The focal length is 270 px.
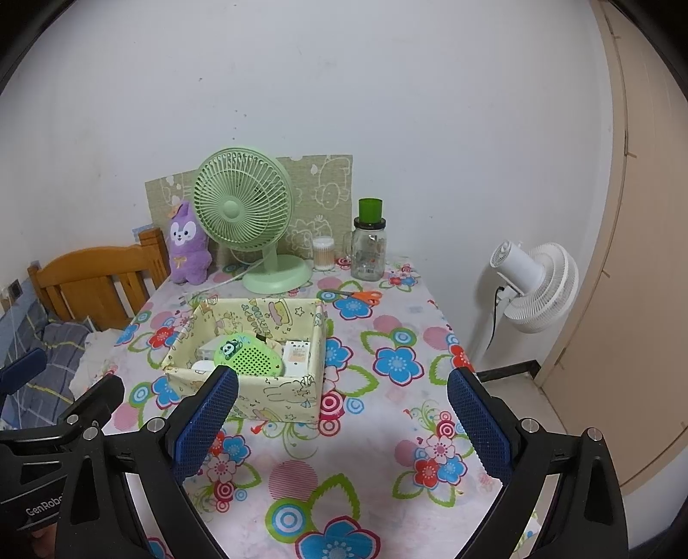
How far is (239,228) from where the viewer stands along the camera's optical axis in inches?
18.26

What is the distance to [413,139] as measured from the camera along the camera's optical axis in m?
0.580

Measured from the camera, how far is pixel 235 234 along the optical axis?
475mm

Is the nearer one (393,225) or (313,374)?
(313,374)

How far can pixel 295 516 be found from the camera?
0.211 meters

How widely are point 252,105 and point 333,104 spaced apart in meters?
0.202

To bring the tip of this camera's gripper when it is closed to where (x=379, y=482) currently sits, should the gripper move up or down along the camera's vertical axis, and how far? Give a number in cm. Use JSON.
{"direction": "down", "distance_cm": 17.9}

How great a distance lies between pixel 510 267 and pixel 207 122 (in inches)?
34.78

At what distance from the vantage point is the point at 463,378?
10.0 centimetres

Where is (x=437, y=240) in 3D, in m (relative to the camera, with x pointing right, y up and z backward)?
(0.284, 0.161, -0.739)

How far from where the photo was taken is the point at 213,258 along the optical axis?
0.713 meters

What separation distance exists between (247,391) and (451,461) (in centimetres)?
26.0

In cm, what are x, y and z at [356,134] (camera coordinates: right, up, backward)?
(3.7, 39.6, -57.0)

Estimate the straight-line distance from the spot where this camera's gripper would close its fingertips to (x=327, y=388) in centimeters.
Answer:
26.1

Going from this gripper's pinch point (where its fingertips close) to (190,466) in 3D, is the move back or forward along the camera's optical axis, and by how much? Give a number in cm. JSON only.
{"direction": "back", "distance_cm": 6.6}

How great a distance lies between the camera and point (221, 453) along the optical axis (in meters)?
0.271

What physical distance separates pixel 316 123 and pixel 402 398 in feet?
2.027

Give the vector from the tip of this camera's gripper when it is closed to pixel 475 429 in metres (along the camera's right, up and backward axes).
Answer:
(0.049, -0.014, 0.048)

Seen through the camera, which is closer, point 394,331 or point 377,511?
point 377,511

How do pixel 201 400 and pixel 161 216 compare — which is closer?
pixel 201 400

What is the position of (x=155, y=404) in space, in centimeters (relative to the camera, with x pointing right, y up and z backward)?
(-29.5, -17.4, -31.7)

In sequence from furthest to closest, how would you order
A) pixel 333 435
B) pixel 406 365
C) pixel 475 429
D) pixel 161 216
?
pixel 161 216, pixel 406 365, pixel 333 435, pixel 475 429

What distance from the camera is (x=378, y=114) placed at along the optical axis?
0.542 meters

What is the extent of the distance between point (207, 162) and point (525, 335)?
1374mm

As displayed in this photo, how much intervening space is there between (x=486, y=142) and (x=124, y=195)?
3.559ft

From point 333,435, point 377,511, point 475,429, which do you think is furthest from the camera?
point 333,435

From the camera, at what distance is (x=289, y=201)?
0.454 metres
